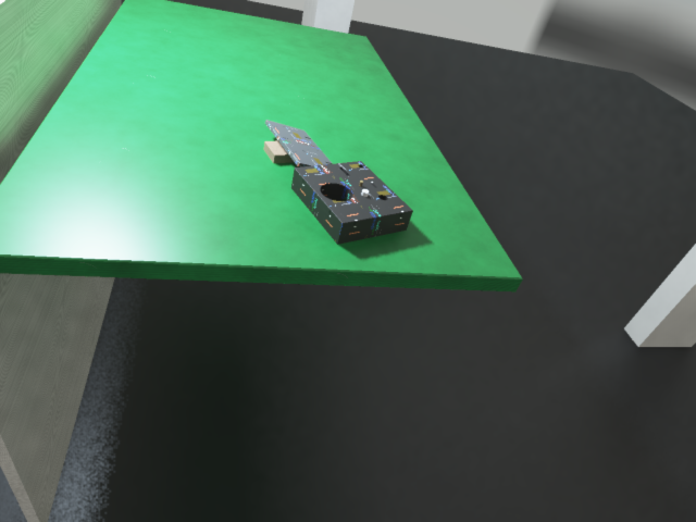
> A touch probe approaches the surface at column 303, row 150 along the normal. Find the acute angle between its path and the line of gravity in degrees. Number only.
16
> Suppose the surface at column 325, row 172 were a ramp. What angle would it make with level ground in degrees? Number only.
0
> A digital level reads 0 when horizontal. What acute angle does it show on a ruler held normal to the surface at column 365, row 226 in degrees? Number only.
0
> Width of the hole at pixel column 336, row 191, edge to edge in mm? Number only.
51
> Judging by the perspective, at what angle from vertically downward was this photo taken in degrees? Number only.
52
